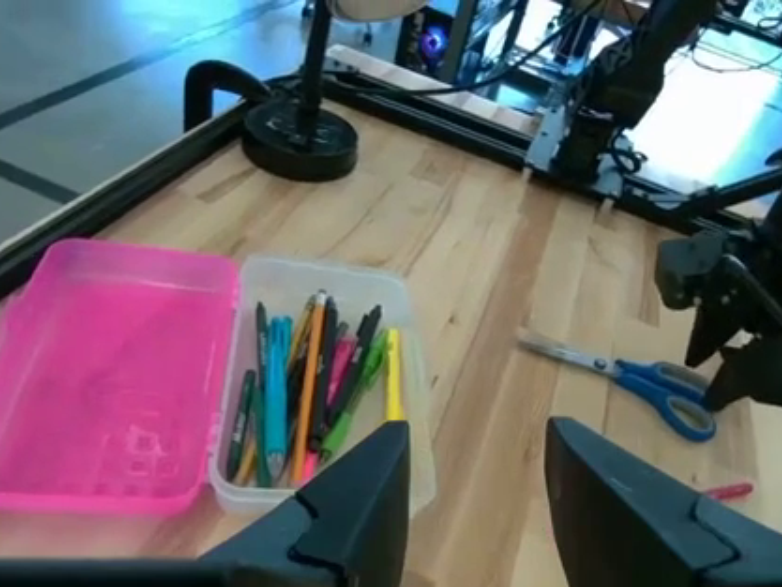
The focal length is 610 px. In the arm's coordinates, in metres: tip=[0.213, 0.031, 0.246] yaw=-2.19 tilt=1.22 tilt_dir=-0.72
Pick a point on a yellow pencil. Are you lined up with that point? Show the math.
Yellow pencil: pixel (394, 381)
Spot straight below the gripper: below the image
Offset right in the image ≈ 0.024 m
Offset up in the image ≈ 0.250 m
Image right, in the arm's axes = (cos(yaw), sin(yaw)) = (cos(-2.19), sin(-2.19)) = (-0.580, -0.814)
Image up, in the arm's axes = (-sin(yaw), cos(yaw)) = (0.814, -0.580)
Move = offset right × image right + offset up × image up = 0.024 × (-0.580, -0.814) + 0.250 × (0.814, -0.580) = (0.190, -0.165) m
Goal = tip + move = (0.213, 0.031) + (0.190, -0.165) = (0.403, -0.134) m
Length of the move = √(0.190² + (-0.165)²) = 0.252 m
Lined up (within 0.02 m)? 0.252 ≥ 0.02, so no
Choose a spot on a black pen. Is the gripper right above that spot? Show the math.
Black pen: pixel (370, 321)
Spot straight below the gripper: below the image
Offset right in the image ≈ 0.001 m
Offset up in the image ≈ 0.310 m
Image right, in the arm's axes = (cos(yaw), sin(yaw)) = (cos(-2.19), sin(-2.19)) = (-0.580, -0.814)
Image up, in the arm's axes = (-sin(yaw), cos(yaw)) = (0.814, -0.580)
Move = offset right × image right + offset up × image up = 0.001 × (-0.580, -0.814) + 0.310 × (0.814, -0.580) = (0.252, -0.181) m
Goal = tip + move = (0.213, 0.031) + (0.252, -0.181) = (0.465, -0.150) m
Length of the move = √(0.252² + (-0.181)²) = 0.310 m
Lined up (within 0.02 m)? 0.310 ≥ 0.02, so no
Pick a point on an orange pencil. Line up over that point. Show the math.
Orange pencil: pixel (319, 301)
Spot straight below the gripper: below the image
Offset right in the image ≈ -0.041 m
Offset up in the image ≈ 0.314 m
Image right, in the arm's axes = (cos(yaw), sin(yaw)) = (cos(-2.19), sin(-2.19)) = (-0.580, -0.814)
Image up, in the arm's axes = (-sin(yaw), cos(yaw)) = (0.814, -0.580)
Move = offset right × image right + offset up × image up = -0.041 × (-0.580, -0.814) + 0.314 × (0.814, -0.580) = (0.279, -0.149) m
Goal = tip + move = (0.213, 0.031) + (0.279, -0.149) = (0.492, -0.118) m
Length of the move = √(0.279² + (-0.149)²) = 0.316 m
Lined up already (within 0.02 m)? 0.316 ≥ 0.02, so no
